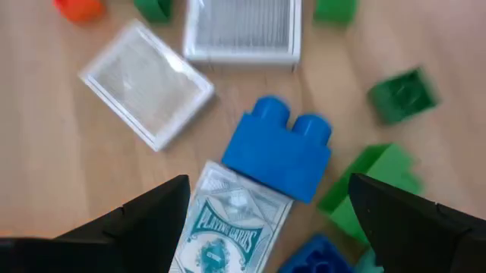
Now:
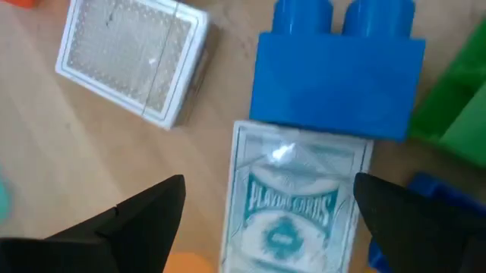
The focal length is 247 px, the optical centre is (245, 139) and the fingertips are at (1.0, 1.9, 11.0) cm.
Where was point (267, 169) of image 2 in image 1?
[219, 201]
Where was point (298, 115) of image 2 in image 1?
[252, 169]
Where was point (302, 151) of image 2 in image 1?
[246, 195]
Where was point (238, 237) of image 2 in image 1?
[181, 247]
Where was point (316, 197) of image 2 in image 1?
[246, 230]
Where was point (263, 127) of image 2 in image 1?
[225, 170]
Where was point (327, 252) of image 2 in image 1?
out of view
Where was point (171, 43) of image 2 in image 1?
[182, 94]
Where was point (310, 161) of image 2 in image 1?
[250, 203]
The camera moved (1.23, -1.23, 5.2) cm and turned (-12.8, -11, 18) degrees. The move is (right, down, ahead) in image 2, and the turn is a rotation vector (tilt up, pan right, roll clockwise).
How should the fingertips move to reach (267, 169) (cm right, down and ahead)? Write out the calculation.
Same point in image 1: (219, 201)
Lens distortion: small
Without the rotation = (219, 201) rotated by (12.8, 11, -18) degrees = (277, 143)
Shift in y = 143 − 169 = -26 px
Pixels from centre = 143 − 139 = 4 px
Depth = (focal length × move down − pixels from centre × move ahead) / shift = (247 × (-1.23) − 4 × 5.2) / (-26) = (-303.81 − 20.8) / (-26) = -324.61 / (-26) = 12.5 cm
Right of the camera = (x − centre x) × depth / focal length = (267 − 245) × 12.5 / 247 = 1.1 cm
Down from the camera = (y − centre y) × depth / focal length = (169 − 139) × 12.5 / 247 = 1.5 cm
From the fingertips = (right, down, depth) − fingertips = (1.1, 1.5, 12.5) − (1.0, 1.9, 11.0) = (0.1, -0.4, 1.5) cm
Between the fingers? no
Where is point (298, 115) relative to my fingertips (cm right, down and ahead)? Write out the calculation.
Same point in image 1: (252, 169)
Lens distortion: small
Without the rotation = (252, 169) rotated by (12.8, 11, -18) degrees = (300, 103)
Shift in y = 103 − 115 = -12 px
Pixels from centre = 103 − 139 = -36 px
Depth = (focal length × move down − pixels from centre × move ahead) / shift = (247 × (-1.23) − (-36) × 5.2) / (-12) = (-303.81 − (-187.2)) / (-12) = -116.61 / (-12) = 9.7 cm
Right of the camera = (x − centre x) × depth / focal length = (298 − 245) × 9.7 / 247 = 2.1 cm
Down from the camera = (y − centre y) × depth / focal length = (115 − 139) × 9.7 / 247 = -0.9 cm
From the fingertips = (right, down, depth) − fingertips = (2.1, -0.9, 9.7) − (1.0, 1.9, 11.0) = (1.1, -2.8, -1.3) cm
Between the fingers? no
